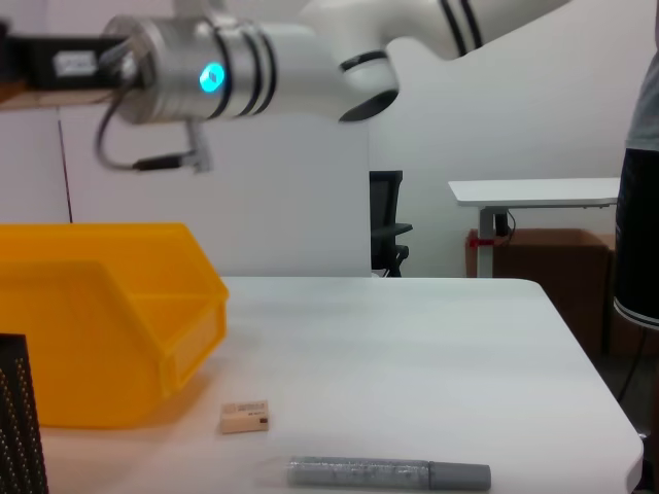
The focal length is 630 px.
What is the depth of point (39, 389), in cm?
42.0
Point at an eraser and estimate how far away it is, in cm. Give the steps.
Position in the image: (245, 417)
Endpoints: (219, 419), (267, 415)
Size in the image = sqrt((267 - 219)**2 + (419 - 415)**2) = 48 px
Real size ~ 3.1 cm
Distance = focal length * real size / size in the image = 630 * 3.1 / 48 = 40.7 cm
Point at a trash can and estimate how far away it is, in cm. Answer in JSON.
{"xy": [104, 320], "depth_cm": 39.6}
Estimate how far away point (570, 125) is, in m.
2.607
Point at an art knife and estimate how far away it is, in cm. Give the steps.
Position in the image: (386, 474)
Endpoints: (288, 471), (490, 477)
Size in the image = sqrt((490 - 288)**2 + (477 - 471)**2) = 202 px
Real size ~ 11.0 cm
Distance = focal length * real size / size in the image = 630 * 11.0 / 202 = 34.3 cm
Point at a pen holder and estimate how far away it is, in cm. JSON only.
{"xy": [19, 413], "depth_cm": 28.1}
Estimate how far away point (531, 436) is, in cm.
40.3
